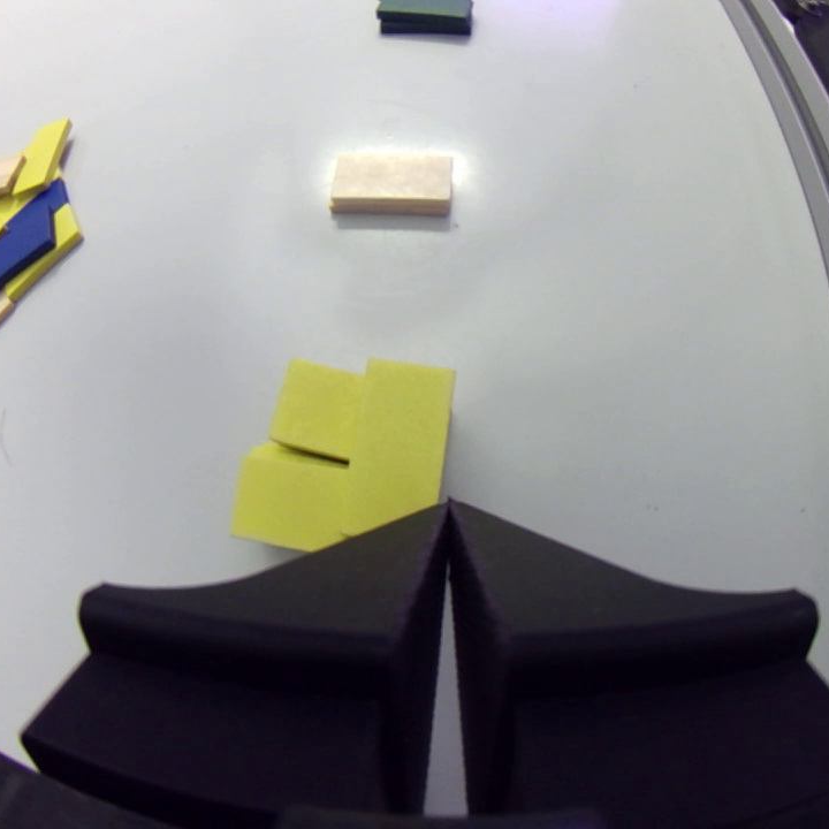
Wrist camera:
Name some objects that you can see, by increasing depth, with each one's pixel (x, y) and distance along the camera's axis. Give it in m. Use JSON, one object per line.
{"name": "yellow block", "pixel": [286, 497], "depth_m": 0.119}
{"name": "yellow block", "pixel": [395, 466], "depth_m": 0.119}
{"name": "yellow block", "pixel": [317, 410], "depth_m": 0.127}
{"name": "yellow block", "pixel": [67, 232], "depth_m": 0.163}
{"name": "yellow block", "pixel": [42, 157], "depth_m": 0.169}

